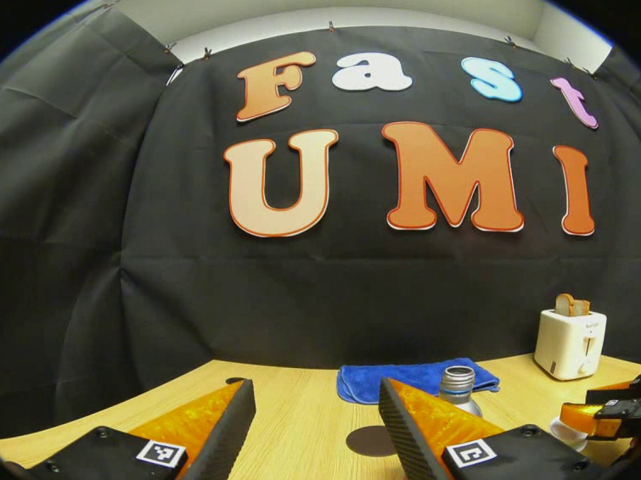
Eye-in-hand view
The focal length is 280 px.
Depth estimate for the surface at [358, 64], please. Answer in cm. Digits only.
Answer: 73.2
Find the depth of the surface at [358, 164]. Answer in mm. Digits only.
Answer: 688
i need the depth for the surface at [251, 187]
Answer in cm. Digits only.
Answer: 71.8
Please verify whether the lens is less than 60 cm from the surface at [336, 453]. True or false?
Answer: True
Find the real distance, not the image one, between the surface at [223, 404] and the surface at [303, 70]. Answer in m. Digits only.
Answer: 0.974
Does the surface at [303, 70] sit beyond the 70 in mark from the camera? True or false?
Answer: False
